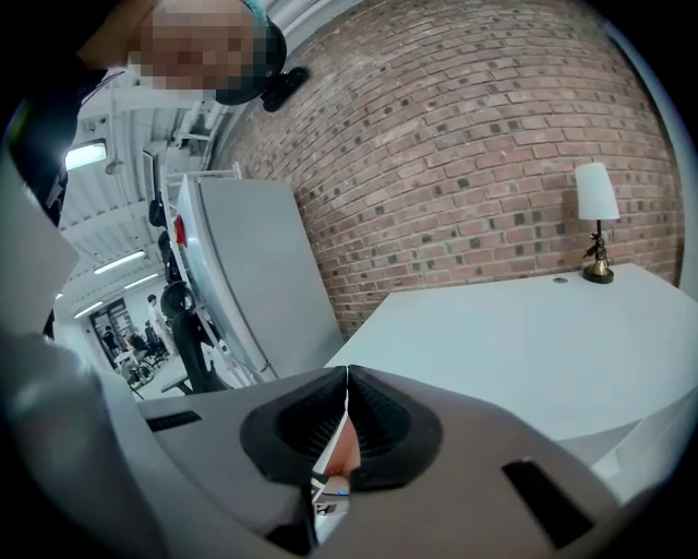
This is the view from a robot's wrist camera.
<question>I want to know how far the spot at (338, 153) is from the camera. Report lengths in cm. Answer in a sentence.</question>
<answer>From the viewpoint of this photo, the spot at (338, 153) is 68.8cm away.</answer>
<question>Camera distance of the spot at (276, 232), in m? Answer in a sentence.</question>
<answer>In this image, the depth of the spot at (276, 232) is roughly 0.731m.</answer>
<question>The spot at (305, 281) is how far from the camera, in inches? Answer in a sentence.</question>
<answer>The spot at (305, 281) has a depth from the camera of 33.4in.</answer>
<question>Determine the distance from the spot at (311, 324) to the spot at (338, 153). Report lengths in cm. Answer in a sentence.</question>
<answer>The 3D distance between the spot at (311, 324) and the spot at (338, 153) comes to 88.0cm.</answer>
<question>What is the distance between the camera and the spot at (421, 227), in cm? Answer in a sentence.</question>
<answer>The camera is separated from the spot at (421, 227) by 64.0cm.</answer>
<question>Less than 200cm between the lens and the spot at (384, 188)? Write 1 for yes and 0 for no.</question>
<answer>1</answer>
